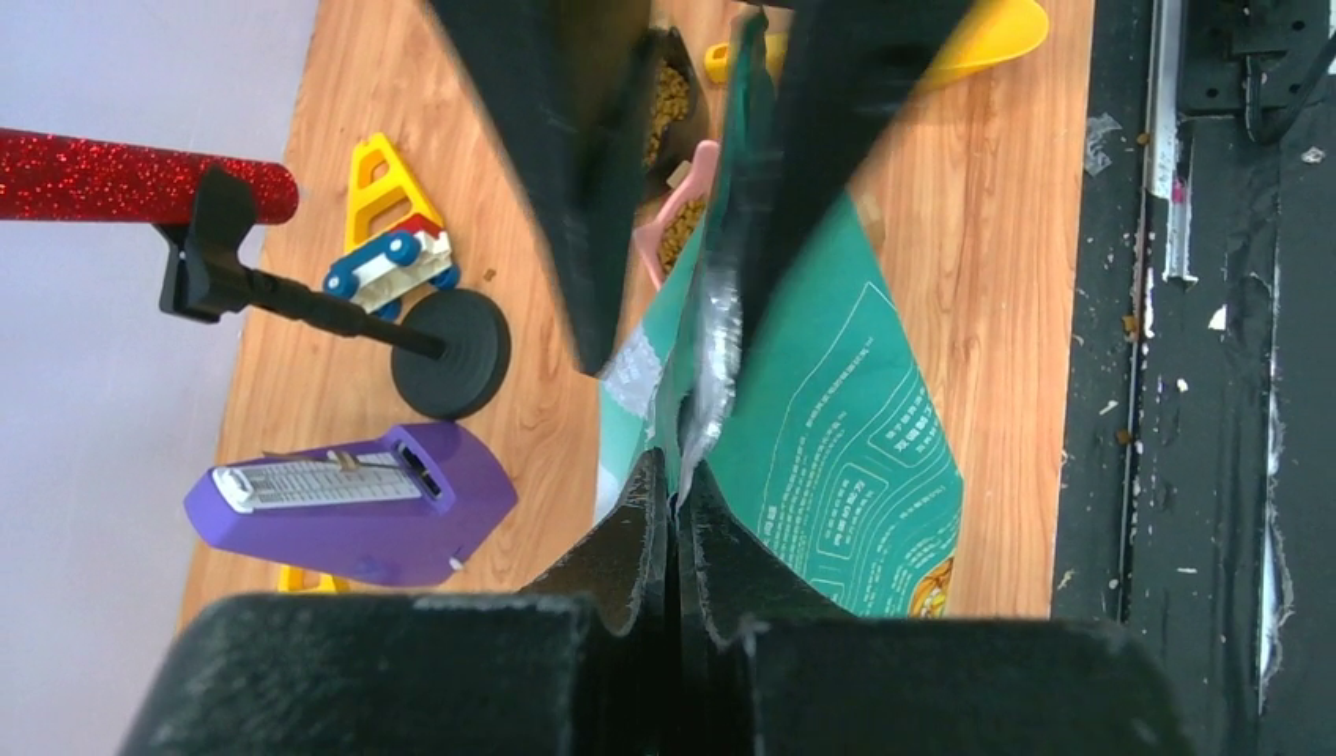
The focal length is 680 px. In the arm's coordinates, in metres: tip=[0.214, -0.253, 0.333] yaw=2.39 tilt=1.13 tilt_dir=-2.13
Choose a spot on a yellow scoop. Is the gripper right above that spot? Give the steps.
Yellow scoop: pixel (990, 35)
Spot straight below the gripper: (856, 507)
Gap right in the picture ≈ 0.099 m
Gap up in the picture ≈ 0.282 m
Picture right, in the arm's axes = (cos(yaw), sin(yaw)) = (cos(2.39), sin(2.39)) = (-0.731, 0.683)
Picture up, in the arm's axes = (-sin(yaw), cos(yaw)) = (-0.683, -0.731)
Move = gap right · picture right + gap up · picture up = 0.099 · (-0.731, 0.683) + 0.282 · (-0.683, -0.731) = (-0.265, -0.139) m
Target = tip + move = (0.214, -0.253) + (-0.265, -0.139) = (-0.051, -0.392) m
Length of the move = √((-0.265)² + (-0.139)²) = 0.299 m
Lined up (within 0.02 m)? 0.299 ≥ 0.02, so no
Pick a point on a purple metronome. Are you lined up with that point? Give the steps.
Purple metronome: pixel (377, 511)
Spot straight below the gripper: (856, 507)
Gap right in the picture ≈ -0.281 m
Gap up in the picture ≈ -0.007 m
Picture right, in the arm's axes = (cos(yaw), sin(yaw)) = (cos(2.39), sin(2.39)) = (-0.731, 0.683)
Picture up, in the arm's axes = (-sin(yaw), cos(yaw)) = (-0.683, -0.731)
Move = gap right · picture right + gap up · picture up = -0.281 · (-0.731, 0.683) + (-0.007) · (-0.683, -0.731) = (0.210, -0.187) m
Target = tip + move = (0.214, -0.253) + (0.210, -0.187) = (0.424, -0.440) m
Length of the move = √(0.210² + (-0.187)²) = 0.281 m
Lined up (within 0.02 m)? 0.281 ≥ 0.02, so no
